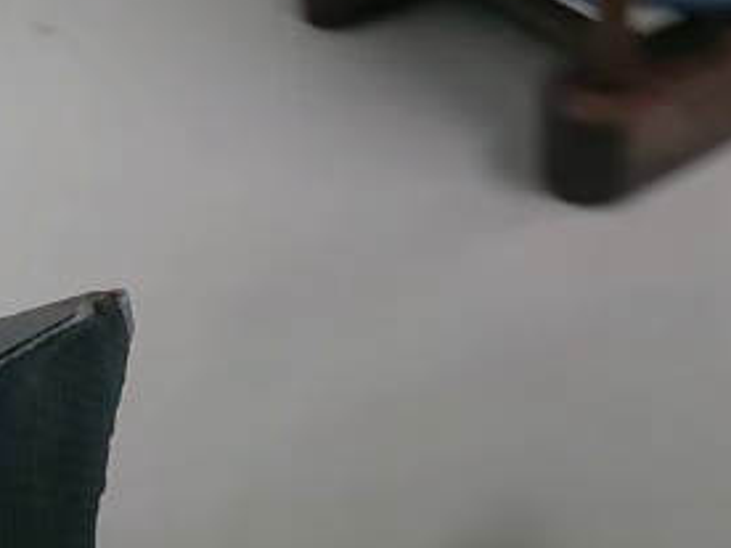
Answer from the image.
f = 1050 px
<question>At what distance from the camera does pixel (621, 218) appear?
a. 3.6 inches
b. 7.2 inches</question>
<answer>b. 7.2 inches</answer>
<question>Estimate the camera's range to pixel (454, 260).
a. 7.0 inches
b. 4.3 inches</question>
<answer>a. 7.0 inches</answer>
<question>How far off is pixel (610, 3) from whoever took this picture?
a. 15.7 inches
b. 75.8 inches
c. 34.5 inches
d. 7.1 inches</question>
<answer>d. 7.1 inches</answer>
<question>What distance separates pixel (692, 202) from the camera?
a. 0.9 inches
b. 7.3 inches
c. 1.9 inches
d. 3.7 inches</question>
<answer>b. 7.3 inches</answer>
